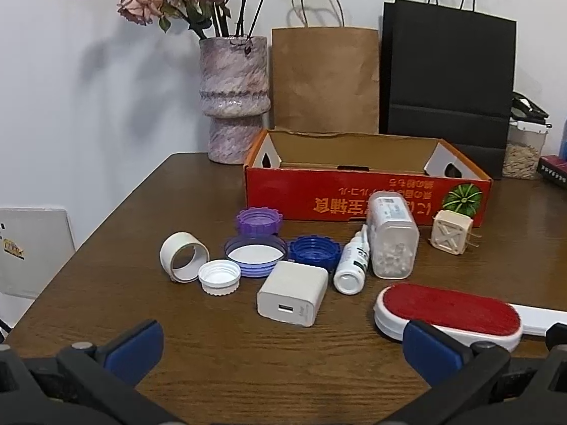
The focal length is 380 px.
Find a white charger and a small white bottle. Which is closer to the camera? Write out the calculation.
White charger: pixel (291, 300), depth ≈ 30.5 cm
Small white bottle: pixel (351, 263), depth ≈ 34.7 cm
Depths: 30.5 < 34.7
Answer: white charger
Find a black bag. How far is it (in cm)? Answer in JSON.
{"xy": [449, 81], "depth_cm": 60.4}
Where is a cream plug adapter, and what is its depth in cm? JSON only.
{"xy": [451, 232], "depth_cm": 40.8}
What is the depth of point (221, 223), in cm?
48.1
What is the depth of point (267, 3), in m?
0.657
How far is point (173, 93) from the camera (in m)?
0.749
